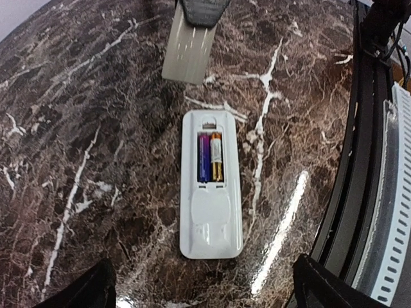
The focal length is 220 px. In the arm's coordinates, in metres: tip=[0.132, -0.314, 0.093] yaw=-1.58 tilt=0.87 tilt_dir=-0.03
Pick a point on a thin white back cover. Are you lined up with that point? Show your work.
Thin white back cover: pixel (187, 51)
Where the gripper would land if lowered straight down: (202, 264)
Offset right in the picture: about -0.009 m
Offset up in the picture: about 0.105 m
Picture right, in the arm's axes = (cos(yaw), sin(yaw)) = (cos(-1.58), sin(-1.58)) = (-0.009, -1.000)
Picture up, in the arm's axes = (-sin(yaw), cos(yaw)) = (1.000, -0.009)
Move = offset right * picture right + offset up * picture up = -0.009 * (-0.009, -1.000) + 0.105 * (1.000, -0.009) = (0.105, 0.008) m
Target = tip + move = (0.132, -0.314) + (0.105, 0.008) = (0.237, -0.306) m
Distance to move = sqrt(0.105^2 + 0.008^2) = 0.105 m
Lined up (within 0.02 m)? 0.105 >= 0.02, so no
